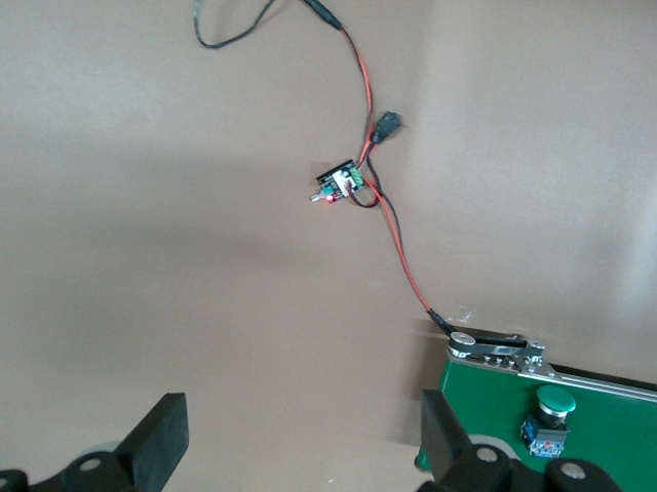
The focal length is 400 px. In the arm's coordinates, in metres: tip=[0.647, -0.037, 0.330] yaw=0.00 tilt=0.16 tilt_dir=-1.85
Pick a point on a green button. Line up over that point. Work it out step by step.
Green button: pixel (552, 397)
Going straight down, the gripper lands at: (335, 234)
Offset right in the image ≈ 0.247 m
Offset up in the image ≈ -0.177 m
Image right, in the arm's axes = (cos(yaw), sin(yaw)) = (cos(0.00), sin(0.00)) = (1.000, 0.000)
Image up, in the arm's axes = (-sin(yaw), cos(yaw)) = (0.000, 1.000)
Move = offset right × image right + offset up × image up = 0.247 × (1.000, 0.000) + (-0.177) × (0.000, 1.000) = (0.247, -0.177) m
Target = tip + move = (0.647, -0.037) + (0.247, -0.177) = (0.894, -0.214) m
Distance to move = √(0.247² + (-0.177)²) = 0.304 m
Lined up before the move (within 0.02 m)? 0.304 ≥ 0.02, so no
